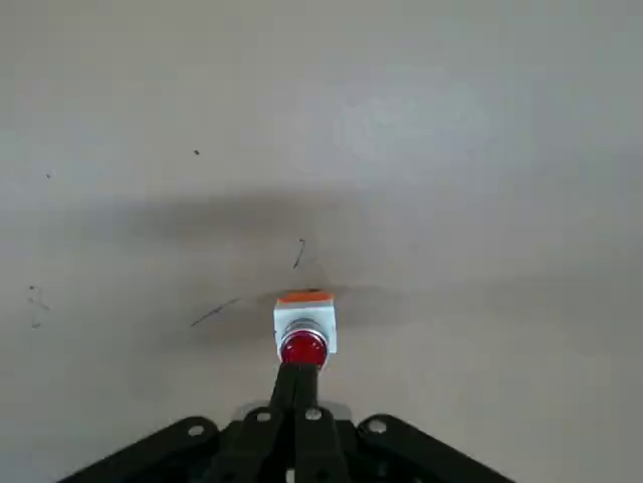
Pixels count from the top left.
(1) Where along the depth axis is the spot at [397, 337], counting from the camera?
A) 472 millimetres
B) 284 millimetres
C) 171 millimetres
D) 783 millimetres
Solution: B)
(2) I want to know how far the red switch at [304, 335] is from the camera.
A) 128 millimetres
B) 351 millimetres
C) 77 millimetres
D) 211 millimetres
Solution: D)
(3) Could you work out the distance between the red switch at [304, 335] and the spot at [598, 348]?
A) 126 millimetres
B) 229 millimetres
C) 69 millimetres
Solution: B)
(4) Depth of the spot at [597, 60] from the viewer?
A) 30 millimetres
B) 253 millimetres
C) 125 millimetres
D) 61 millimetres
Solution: B)
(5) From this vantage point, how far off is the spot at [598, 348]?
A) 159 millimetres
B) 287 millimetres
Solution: B)
